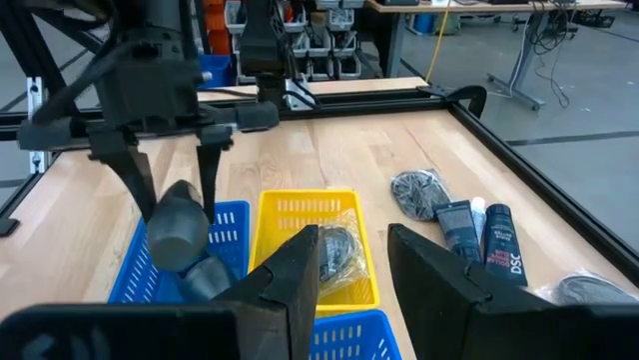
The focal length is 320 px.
> Which direction, left or right, aligns the end effector with the tube near column 453, row 215?
right
> What is the forward (approach-axis) distance from the jaw tips to the tube near column 453, row 215? Answer in cm. Digits only.
26.1
